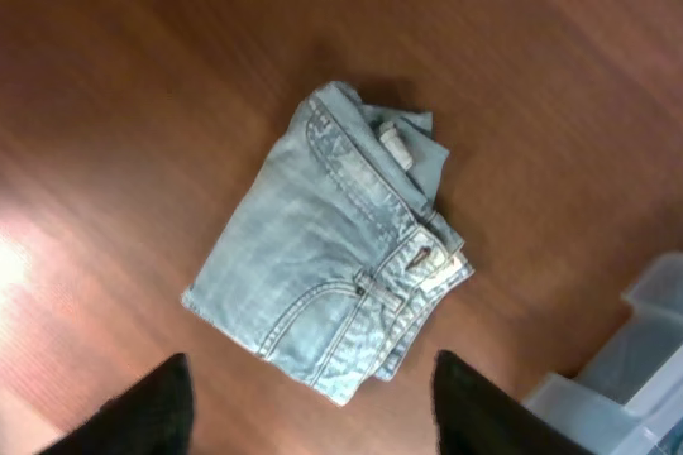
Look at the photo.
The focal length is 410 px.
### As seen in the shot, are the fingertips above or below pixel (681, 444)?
above

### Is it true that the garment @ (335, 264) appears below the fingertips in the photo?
no

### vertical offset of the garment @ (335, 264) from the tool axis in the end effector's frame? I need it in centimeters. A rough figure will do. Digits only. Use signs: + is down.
12

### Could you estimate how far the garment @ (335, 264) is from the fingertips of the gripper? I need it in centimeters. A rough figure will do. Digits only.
28

